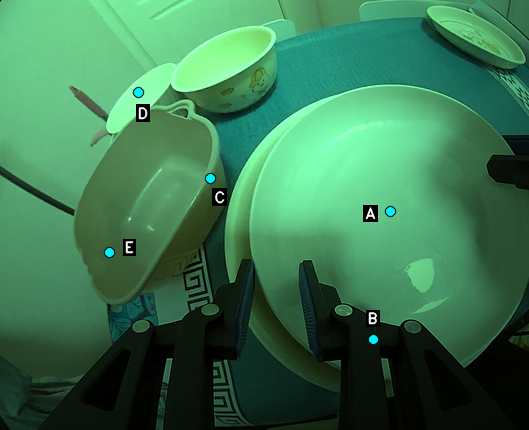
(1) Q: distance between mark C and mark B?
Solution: 11.5 centimetres or so.
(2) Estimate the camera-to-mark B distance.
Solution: 5.7 centimetres from the camera.
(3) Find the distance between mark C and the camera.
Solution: Looks like 13.0 centimetres.
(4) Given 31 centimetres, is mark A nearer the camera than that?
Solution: yes
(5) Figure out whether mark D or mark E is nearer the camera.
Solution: Mark E is closer to the camera.
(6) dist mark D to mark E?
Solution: Looks like 22.4 centimetres.
